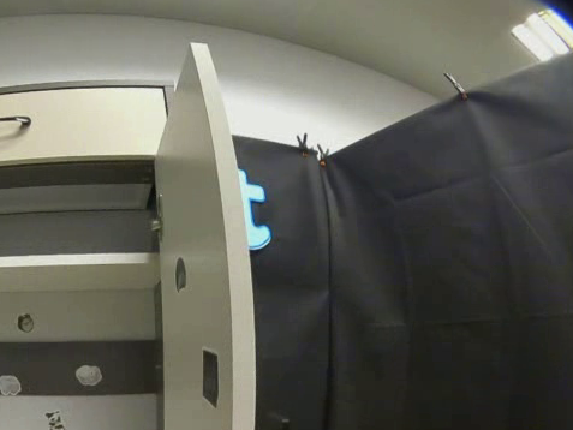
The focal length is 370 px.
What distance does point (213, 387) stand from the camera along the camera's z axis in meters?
0.218

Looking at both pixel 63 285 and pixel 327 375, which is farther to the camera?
pixel 327 375

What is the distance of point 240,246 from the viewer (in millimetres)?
223

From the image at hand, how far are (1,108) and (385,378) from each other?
36.61 inches

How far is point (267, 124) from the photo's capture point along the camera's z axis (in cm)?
105.4

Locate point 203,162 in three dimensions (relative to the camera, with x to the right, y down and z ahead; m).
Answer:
(-0.057, -0.044, 0.262)

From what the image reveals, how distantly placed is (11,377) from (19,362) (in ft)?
0.125

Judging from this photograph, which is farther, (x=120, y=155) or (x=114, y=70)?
(x=114, y=70)

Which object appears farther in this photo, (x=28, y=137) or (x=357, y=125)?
(x=357, y=125)

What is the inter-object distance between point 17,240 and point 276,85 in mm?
1006

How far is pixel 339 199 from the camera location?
1.001m

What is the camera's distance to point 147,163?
462 millimetres

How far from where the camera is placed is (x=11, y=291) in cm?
47.9

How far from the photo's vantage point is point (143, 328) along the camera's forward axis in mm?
599

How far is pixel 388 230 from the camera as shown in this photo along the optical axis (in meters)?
0.878

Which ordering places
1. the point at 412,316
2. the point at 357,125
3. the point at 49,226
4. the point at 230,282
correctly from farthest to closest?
the point at 357,125
the point at 412,316
the point at 49,226
the point at 230,282

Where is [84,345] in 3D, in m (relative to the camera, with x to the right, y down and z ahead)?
(-0.351, 0.259, 0.525)

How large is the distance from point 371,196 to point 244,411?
817 millimetres

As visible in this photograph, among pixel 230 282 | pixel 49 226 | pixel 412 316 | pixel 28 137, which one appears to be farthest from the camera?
pixel 412 316

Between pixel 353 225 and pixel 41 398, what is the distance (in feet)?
2.785

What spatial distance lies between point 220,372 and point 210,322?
4.4cm

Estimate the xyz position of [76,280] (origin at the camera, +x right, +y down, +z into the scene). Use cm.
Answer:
(-30.5, 10.3, 45.5)

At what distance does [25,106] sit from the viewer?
0.391 m
